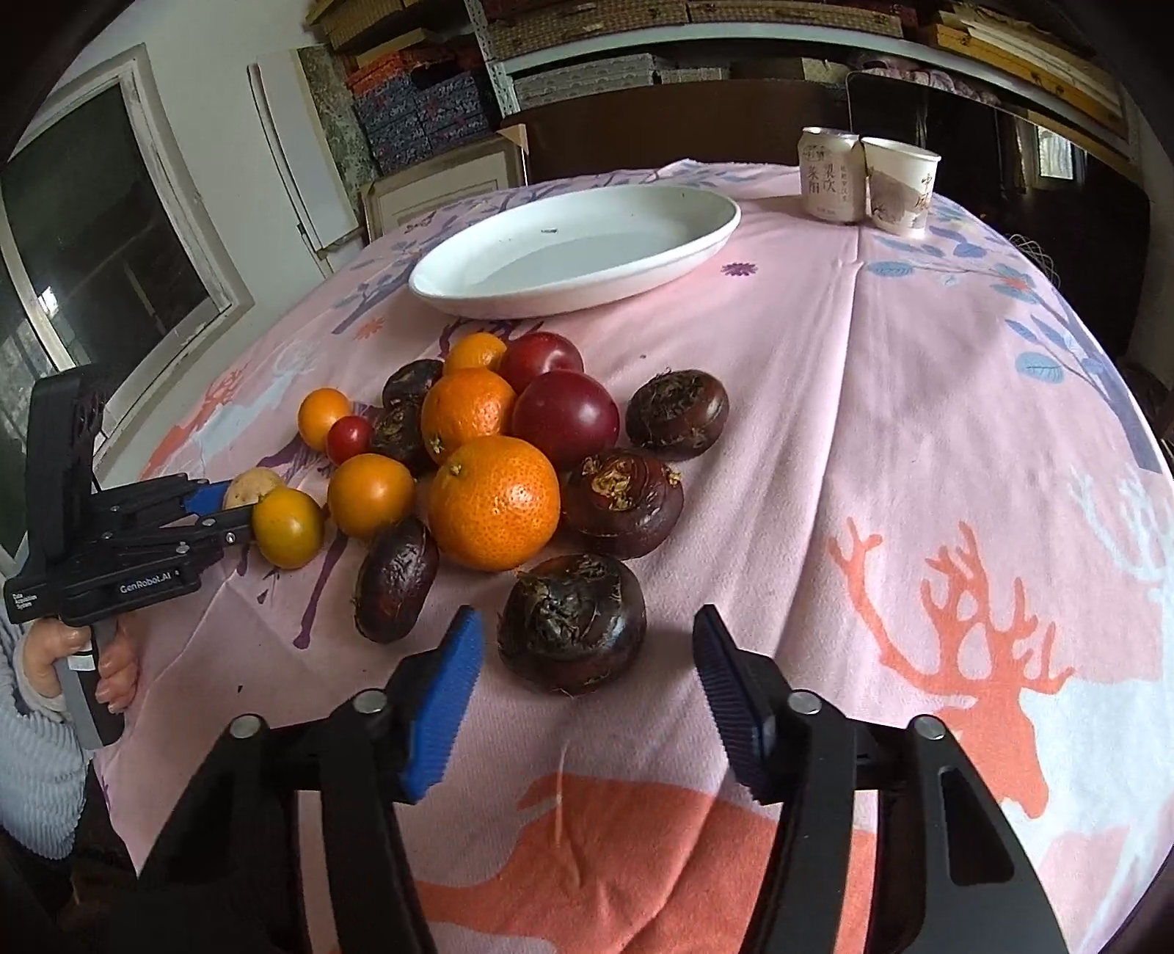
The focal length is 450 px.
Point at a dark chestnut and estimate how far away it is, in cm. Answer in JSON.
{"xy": [573, 624], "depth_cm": 11.3}
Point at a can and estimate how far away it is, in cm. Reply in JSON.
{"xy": [831, 175], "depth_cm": 27.3}
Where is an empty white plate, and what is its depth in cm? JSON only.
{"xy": [683, 254], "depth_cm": 22.0}
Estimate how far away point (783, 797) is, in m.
0.061
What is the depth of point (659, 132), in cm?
85.7
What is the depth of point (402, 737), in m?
0.070
